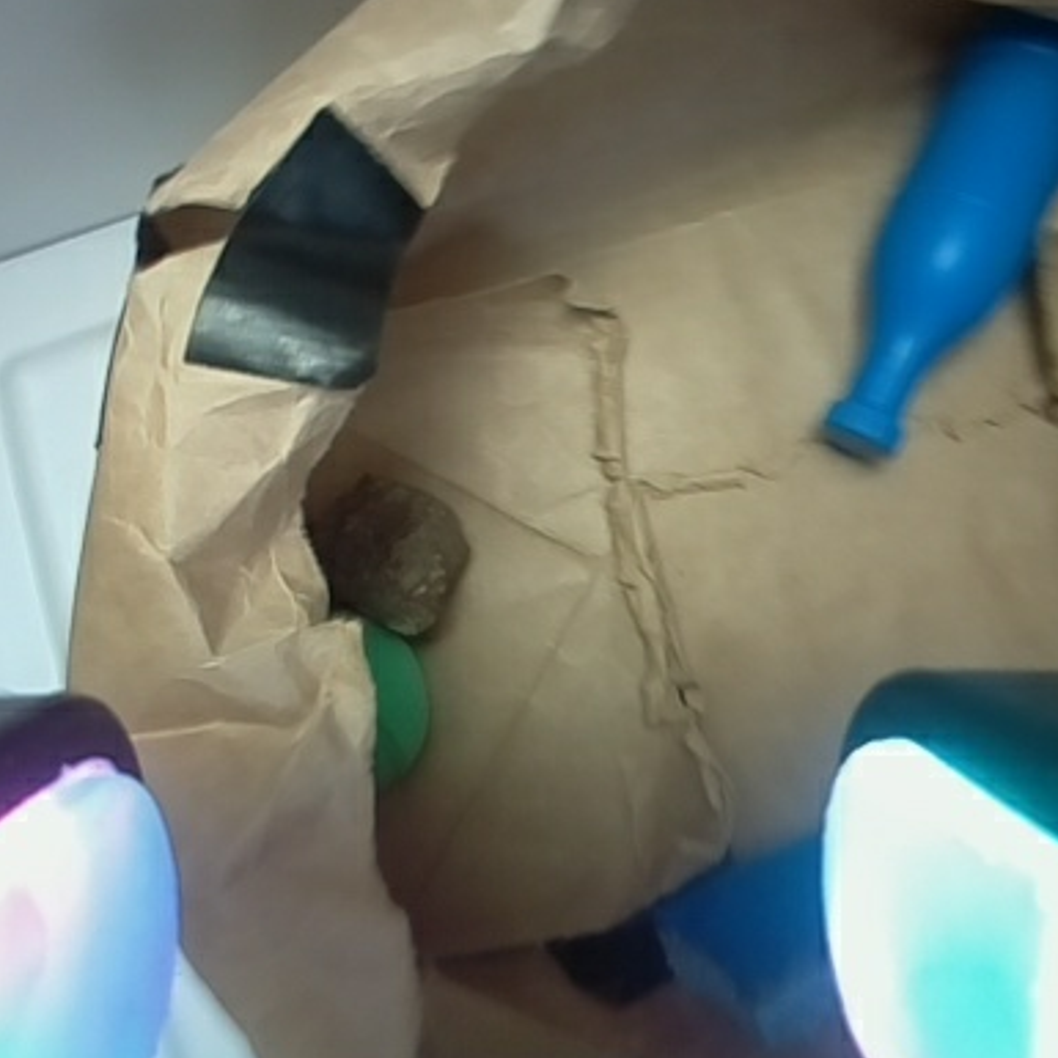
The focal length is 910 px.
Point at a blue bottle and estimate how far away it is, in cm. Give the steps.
Position in the image: (1020, 97)
Endpoints: (891, 208), (1027, 268)
Span in the image = √((1027 − 891)² + (268 − 208)²) = 149 px
Real span ≈ 3.2 cm
Depth = focal length × real span / span in the image = 910 × 3.2 / 149 = 19.5 cm
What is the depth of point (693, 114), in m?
0.216
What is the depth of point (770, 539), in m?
0.210
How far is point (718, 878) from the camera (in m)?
0.198
